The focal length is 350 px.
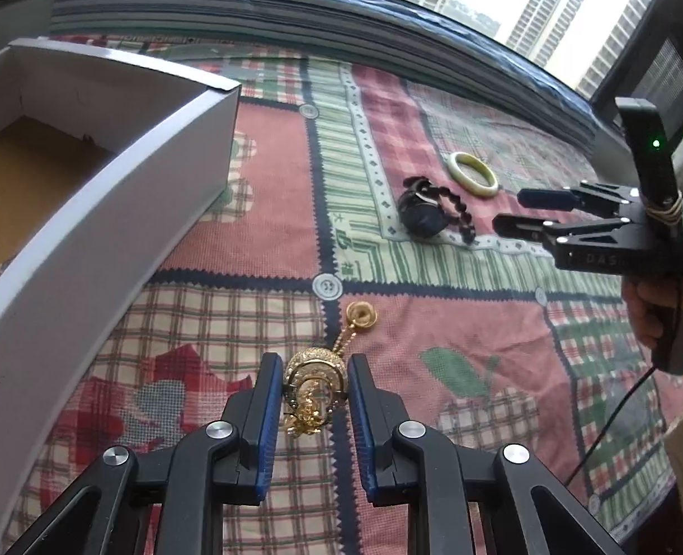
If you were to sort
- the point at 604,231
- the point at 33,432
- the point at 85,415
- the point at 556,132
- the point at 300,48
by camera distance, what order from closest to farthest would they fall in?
the point at 33,432, the point at 85,415, the point at 604,231, the point at 300,48, the point at 556,132

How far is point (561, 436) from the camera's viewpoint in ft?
0.820

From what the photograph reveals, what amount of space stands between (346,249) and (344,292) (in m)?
0.042

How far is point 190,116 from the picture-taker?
17.1 cm

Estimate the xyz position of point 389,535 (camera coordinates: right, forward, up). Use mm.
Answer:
(34, 171, -161)

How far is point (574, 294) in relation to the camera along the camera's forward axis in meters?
0.367

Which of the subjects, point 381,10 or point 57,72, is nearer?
point 57,72

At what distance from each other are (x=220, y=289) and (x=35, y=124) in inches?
12.35

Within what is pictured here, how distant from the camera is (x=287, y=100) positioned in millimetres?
381

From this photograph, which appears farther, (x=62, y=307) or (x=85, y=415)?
(x=85, y=415)

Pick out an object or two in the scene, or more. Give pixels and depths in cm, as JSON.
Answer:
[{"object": "patchwork cloth", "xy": [259, 219], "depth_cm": 27.2}]

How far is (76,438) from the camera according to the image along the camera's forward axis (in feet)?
0.455

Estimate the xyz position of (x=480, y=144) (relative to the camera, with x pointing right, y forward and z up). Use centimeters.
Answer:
(22.0, 48.3, 20.6)

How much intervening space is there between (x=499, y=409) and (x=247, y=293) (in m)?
0.218

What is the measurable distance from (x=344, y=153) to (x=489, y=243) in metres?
0.185

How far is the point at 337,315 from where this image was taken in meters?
0.247

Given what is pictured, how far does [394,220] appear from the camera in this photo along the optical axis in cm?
32.4

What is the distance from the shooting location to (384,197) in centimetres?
33.9
